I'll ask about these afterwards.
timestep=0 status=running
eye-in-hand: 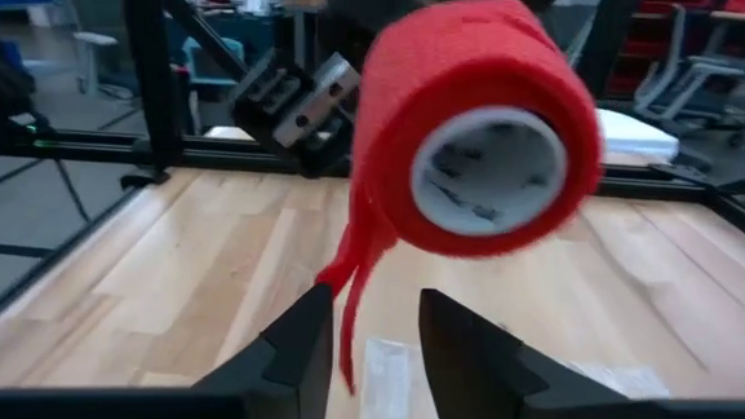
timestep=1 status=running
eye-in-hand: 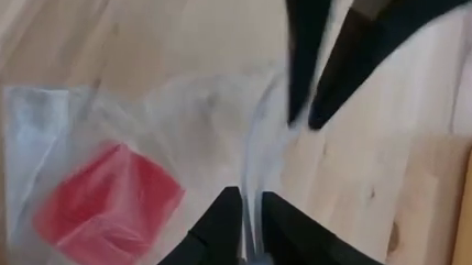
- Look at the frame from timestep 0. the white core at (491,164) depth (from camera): 85mm.
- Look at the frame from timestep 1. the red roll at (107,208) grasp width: 58mm.
